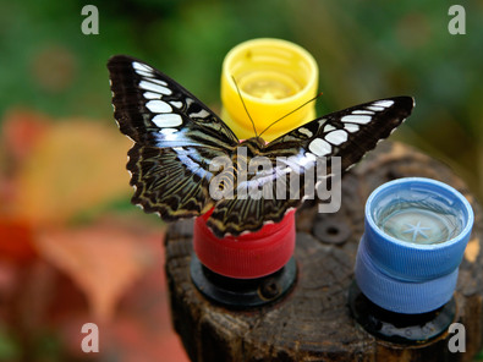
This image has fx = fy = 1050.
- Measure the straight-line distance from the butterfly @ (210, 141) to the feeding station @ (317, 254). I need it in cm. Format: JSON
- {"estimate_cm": 5.0}
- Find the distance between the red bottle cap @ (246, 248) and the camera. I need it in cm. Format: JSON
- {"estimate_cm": 30.2}
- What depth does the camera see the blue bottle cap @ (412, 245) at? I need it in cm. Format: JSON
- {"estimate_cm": 28.2}
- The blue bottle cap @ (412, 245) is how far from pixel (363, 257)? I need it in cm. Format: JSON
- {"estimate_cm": 2.0}
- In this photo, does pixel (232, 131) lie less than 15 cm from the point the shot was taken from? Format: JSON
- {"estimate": false}
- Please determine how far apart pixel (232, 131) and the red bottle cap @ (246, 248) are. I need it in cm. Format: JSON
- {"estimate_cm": 4.0}
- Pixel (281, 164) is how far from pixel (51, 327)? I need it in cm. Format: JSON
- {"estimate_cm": 13.2}
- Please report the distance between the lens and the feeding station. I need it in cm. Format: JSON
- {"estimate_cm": 33.1}
